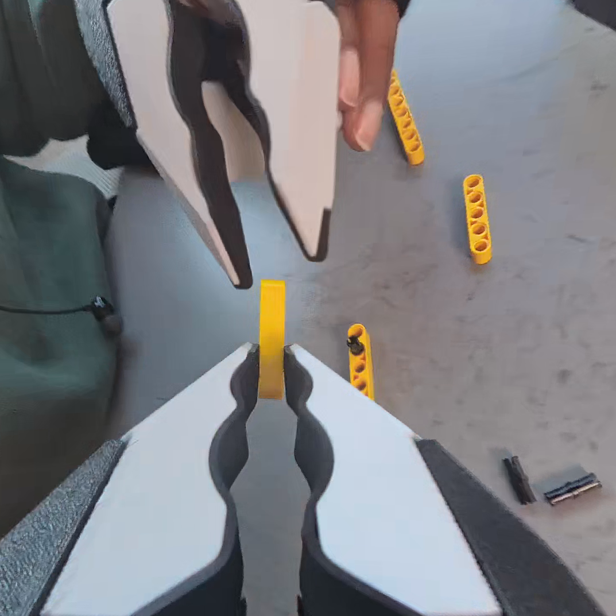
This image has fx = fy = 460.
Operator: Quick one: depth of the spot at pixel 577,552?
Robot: 139 mm
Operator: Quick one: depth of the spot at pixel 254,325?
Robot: 232 mm
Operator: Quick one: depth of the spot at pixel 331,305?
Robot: 220 mm
